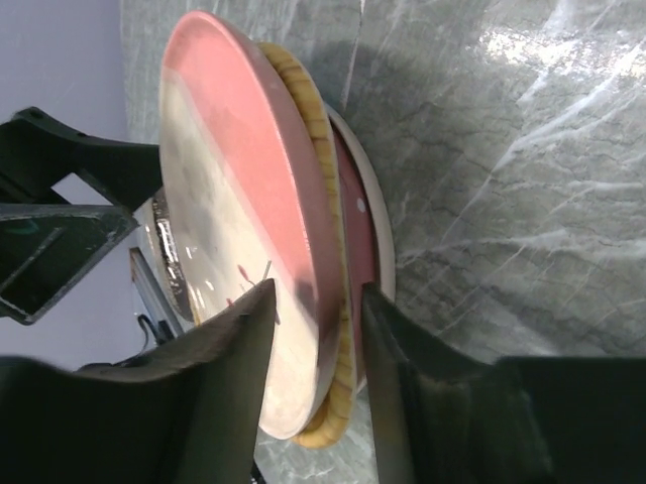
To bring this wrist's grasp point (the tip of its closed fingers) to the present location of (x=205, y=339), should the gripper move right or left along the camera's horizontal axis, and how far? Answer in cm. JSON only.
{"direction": "left", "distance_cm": 2.3}

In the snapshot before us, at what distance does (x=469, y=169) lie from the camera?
0.150m

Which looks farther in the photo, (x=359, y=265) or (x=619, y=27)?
(x=359, y=265)

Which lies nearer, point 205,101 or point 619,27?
point 619,27

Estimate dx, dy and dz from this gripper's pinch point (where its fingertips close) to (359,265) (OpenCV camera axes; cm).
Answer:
(1.7, -0.8, 1.5)

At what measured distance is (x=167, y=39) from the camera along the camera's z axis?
0.395 m

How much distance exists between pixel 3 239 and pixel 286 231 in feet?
0.540

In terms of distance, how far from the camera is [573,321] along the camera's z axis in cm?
12.8

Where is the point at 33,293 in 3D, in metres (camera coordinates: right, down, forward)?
(-0.165, 0.030, 0.217)

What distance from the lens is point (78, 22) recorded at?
53.8cm

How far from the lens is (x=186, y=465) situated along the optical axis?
0.199 ft

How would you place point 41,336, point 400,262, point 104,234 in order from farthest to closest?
1. point 41,336
2. point 104,234
3. point 400,262

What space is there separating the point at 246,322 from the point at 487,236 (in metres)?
0.096

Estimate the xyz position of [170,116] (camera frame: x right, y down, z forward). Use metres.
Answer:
(-0.100, -0.077, 0.245)

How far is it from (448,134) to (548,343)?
0.084 metres

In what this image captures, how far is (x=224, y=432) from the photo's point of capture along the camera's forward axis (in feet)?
0.231

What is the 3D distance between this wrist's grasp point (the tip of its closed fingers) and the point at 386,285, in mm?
44

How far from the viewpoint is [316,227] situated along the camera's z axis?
5.16 inches

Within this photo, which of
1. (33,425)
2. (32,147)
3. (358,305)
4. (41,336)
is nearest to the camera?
(33,425)

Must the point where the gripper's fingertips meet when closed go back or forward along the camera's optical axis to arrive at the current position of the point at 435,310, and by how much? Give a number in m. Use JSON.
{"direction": "forward", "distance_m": 0.026}

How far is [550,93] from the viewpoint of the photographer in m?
0.122

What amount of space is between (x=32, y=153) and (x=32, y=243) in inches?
3.97

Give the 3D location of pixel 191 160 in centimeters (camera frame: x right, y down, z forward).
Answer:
(-8.2, -4.7, 23.4)

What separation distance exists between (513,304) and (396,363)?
89mm

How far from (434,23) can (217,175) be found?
0.397ft

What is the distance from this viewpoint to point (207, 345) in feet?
0.275

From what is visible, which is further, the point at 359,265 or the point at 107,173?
the point at 107,173
